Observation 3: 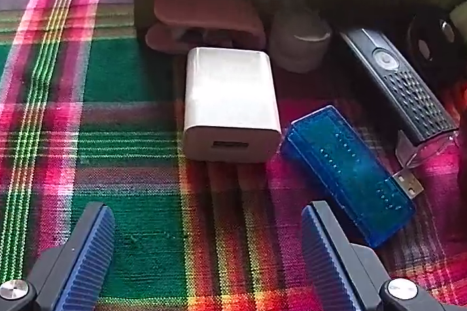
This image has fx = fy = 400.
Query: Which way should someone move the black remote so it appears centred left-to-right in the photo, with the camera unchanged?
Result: left
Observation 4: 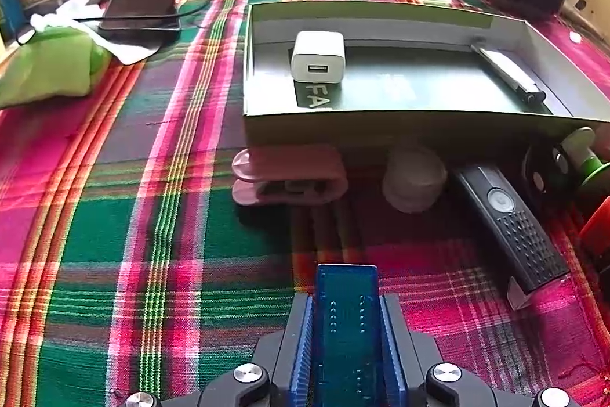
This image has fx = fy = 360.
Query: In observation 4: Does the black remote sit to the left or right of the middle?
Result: right
